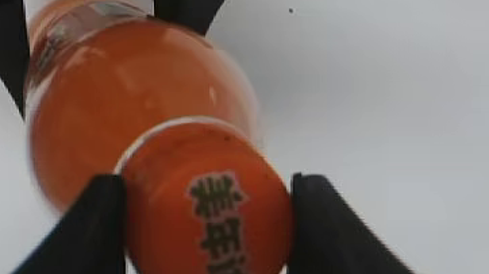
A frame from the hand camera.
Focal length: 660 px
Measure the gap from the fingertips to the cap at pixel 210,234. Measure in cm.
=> 1.3
